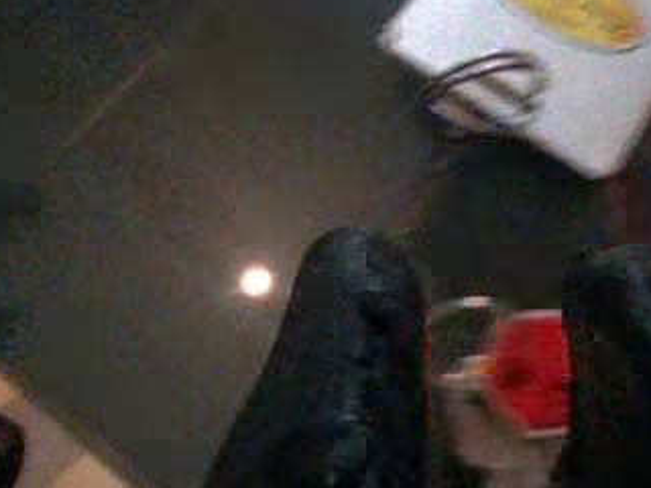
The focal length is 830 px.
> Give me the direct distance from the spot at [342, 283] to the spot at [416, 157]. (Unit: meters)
approx. 0.076 m
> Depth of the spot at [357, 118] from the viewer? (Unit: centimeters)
approx. 15.7 cm
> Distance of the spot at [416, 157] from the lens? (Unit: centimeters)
approx. 15.3 cm
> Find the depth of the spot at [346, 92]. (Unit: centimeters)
approx. 15.9 cm
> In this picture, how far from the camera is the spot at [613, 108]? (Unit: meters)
approx. 0.147 m
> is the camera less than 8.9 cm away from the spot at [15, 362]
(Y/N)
N
